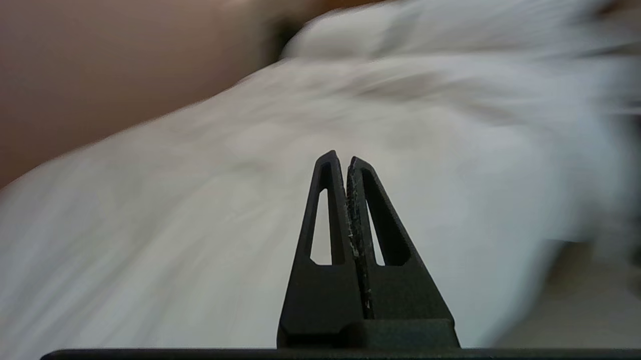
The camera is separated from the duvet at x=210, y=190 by 82.3 centimetres.
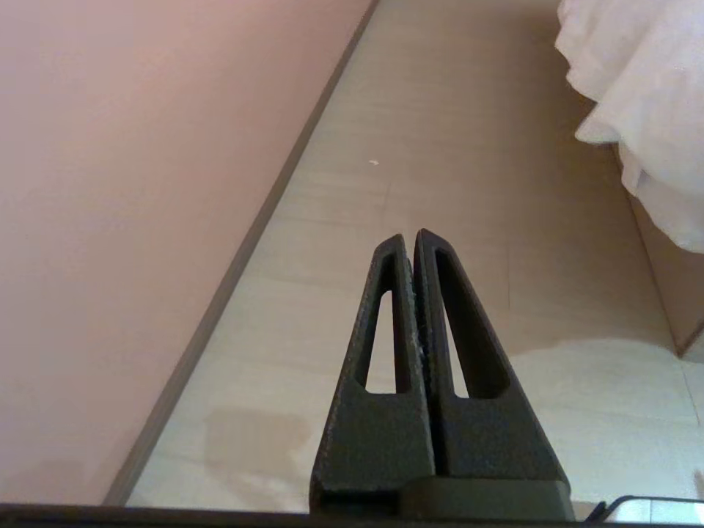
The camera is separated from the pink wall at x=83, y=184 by 58.5 centimetres.
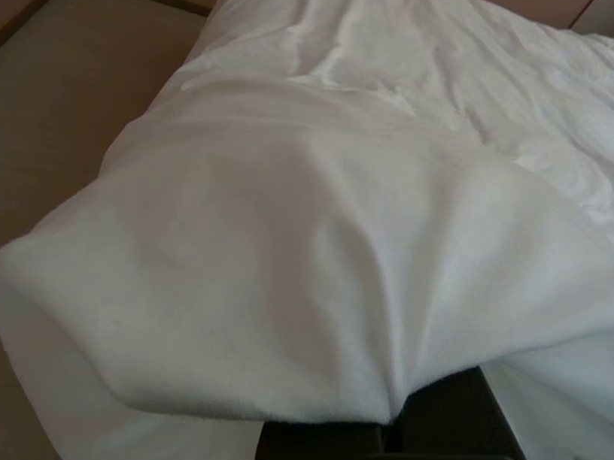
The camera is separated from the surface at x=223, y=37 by 86.0 centimetres.
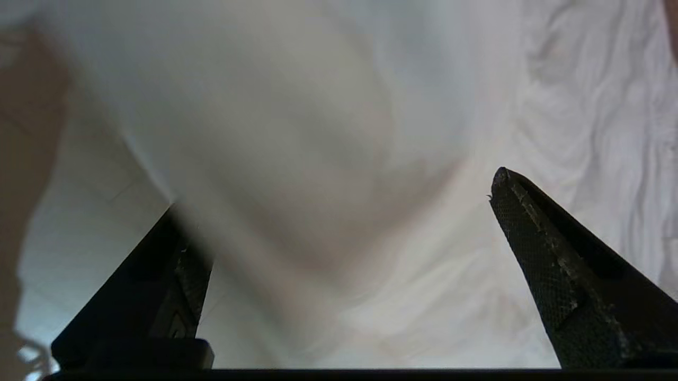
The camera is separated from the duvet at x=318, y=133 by 32.4 centimetres.
